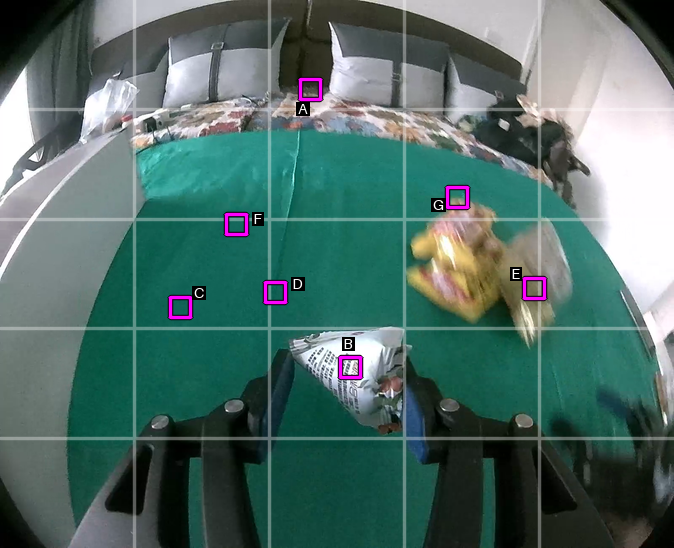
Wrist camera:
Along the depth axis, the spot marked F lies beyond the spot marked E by 59 millimetres.
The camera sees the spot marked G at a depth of 326 millimetres.
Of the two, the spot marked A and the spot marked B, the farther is the spot marked A.
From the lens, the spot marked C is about 169 millimetres away.
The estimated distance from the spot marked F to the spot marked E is 275 millimetres.
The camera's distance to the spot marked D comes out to 190 millimetres.
